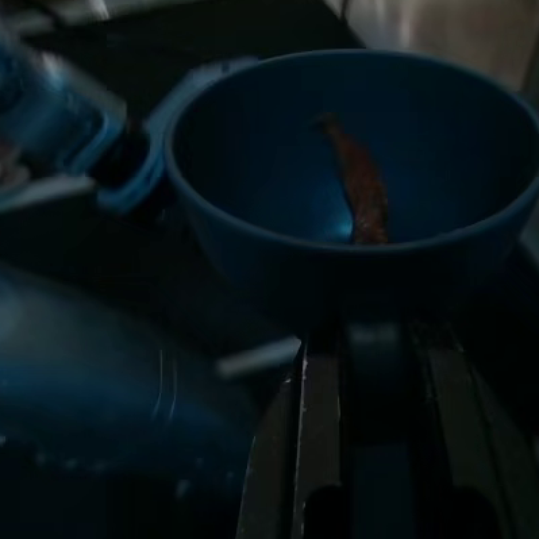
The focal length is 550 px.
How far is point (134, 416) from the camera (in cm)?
36.1
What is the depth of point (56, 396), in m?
0.327
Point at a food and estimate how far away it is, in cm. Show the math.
Location: (364, 180)
Opposite edges: (343, 182), (378, 172)
Apparent size = sqrt((378 - 343)**2 + (182 - 172)**2) = 36 px
True size ~ 1.0 cm
Distance from the camera = focal length * true size / apparent size = 550 * 1.0 / 36 = 15.3 cm
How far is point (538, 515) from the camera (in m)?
0.066
